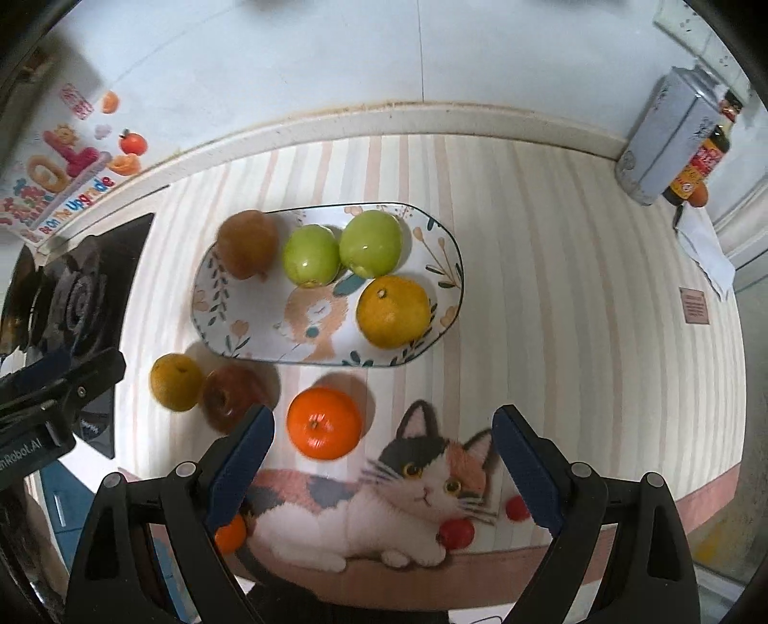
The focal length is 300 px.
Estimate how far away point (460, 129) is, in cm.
31.4
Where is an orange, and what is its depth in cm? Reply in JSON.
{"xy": [324, 423], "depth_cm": 21.1}
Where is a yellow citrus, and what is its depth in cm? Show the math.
Pixel: (392, 311)
Edge pixels: (355, 316), (431, 306)
Size in pixels = √((431 − 355)² + (316 − 306)²) = 77 px
Physical size ≈ 5.7 cm
Depth = focal length × physical size / size in pixels = 300 × 5.7 / 77 = 22.2 cm
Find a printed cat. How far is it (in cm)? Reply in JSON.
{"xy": [423, 485], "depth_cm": 23.3}
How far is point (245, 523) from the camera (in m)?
0.238
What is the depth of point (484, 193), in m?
0.295
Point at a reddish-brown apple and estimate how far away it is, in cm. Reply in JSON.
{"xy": [247, 244], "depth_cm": 24.4}
